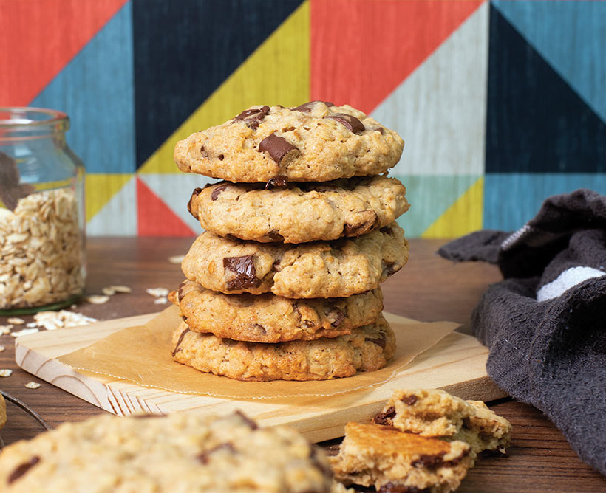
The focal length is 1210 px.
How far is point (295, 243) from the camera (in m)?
0.447
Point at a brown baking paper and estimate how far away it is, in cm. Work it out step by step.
Pixel: (176, 377)
Edges: (58, 359), (457, 324)
Span in pixels = √((457 - 58)² + (359 - 324)²) = 401 px
True span ≈ 15.4 cm
Depth = focal length · true span / span in pixels = 1210 · 15.4 / 401 = 46.5 cm
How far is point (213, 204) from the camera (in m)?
0.446
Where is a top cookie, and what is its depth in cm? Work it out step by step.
Pixel: (292, 145)
Edges: (174, 150), (403, 141)
Span in pixels = √((403 - 174)² + (150 - 141)²) = 229 px
True span ≈ 8.5 cm
Depth = focal length · true span / span in pixels = 1210 · 8.5 / 229 = 44.9 cm
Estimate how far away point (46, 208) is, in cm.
54.3
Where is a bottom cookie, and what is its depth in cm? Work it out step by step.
Pixel: (288, 355)
Edges: (173, 355), (395, 350)
Span in pixels = √((395 - 173)² + (355 - 350)²) = 222 px
True span ≈ 8.4 cm
Depth = focal length · true span / span in pixels = 1210 · 8.4 / 222 = 45.8 cm
